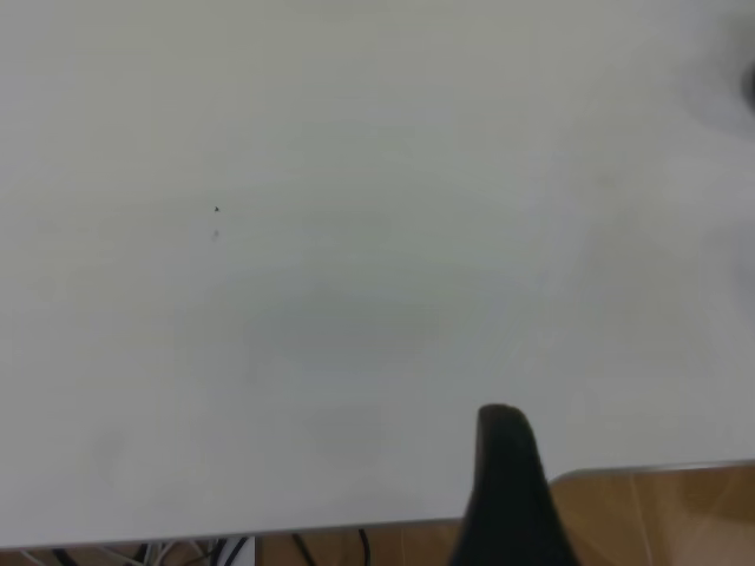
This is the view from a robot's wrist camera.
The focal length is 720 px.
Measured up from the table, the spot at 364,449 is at 0.0 centimetres.
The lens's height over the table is 47.3 centimetres.
